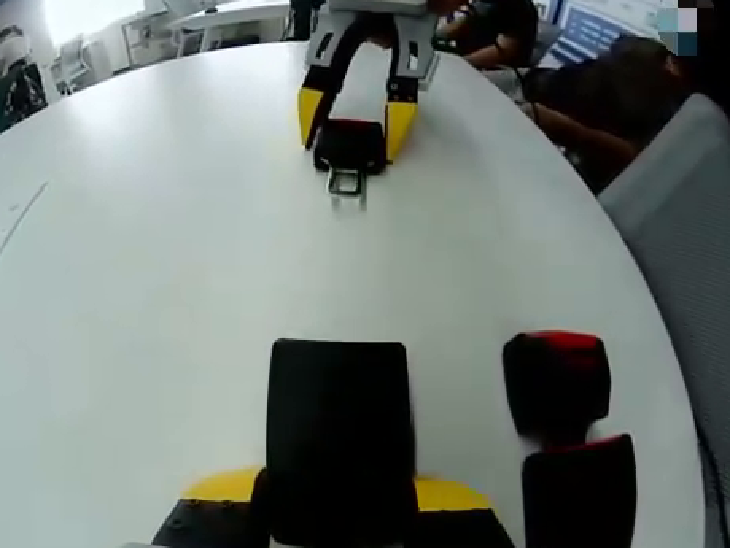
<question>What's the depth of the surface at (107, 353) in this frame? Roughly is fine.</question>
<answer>13 cm</answer>
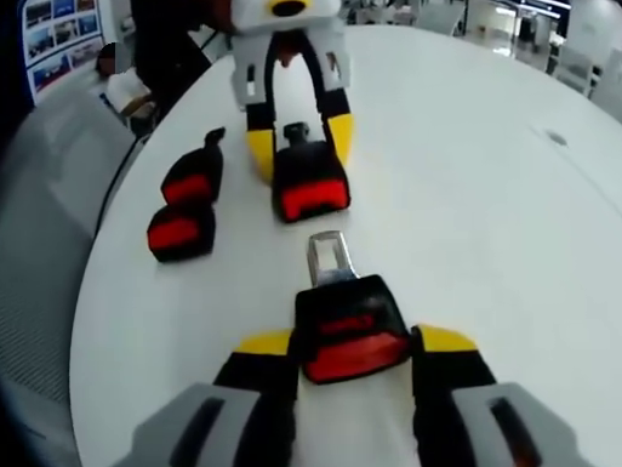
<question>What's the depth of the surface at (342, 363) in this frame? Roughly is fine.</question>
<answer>10 cm</answer>
